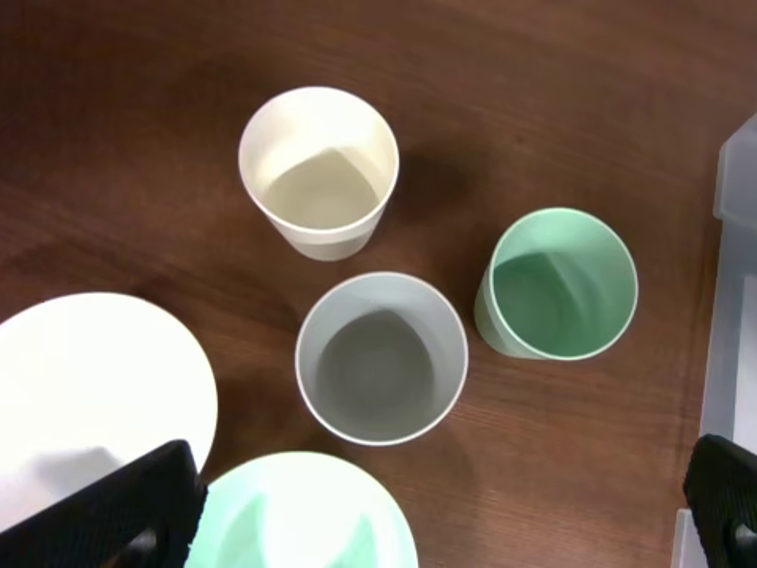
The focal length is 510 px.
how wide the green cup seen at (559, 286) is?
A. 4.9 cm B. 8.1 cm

B. 8.1 cm

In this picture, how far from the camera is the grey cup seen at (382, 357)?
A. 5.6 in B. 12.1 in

B. 12.1 in

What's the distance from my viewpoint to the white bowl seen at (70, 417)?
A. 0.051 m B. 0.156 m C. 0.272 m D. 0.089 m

C. 0.272 m

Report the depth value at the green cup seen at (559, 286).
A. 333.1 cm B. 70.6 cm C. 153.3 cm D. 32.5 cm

D. 32.5 cm

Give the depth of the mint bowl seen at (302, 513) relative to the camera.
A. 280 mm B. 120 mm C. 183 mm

A. 280 mm

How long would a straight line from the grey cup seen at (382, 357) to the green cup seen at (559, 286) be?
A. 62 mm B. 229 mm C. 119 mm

C. 119 mm

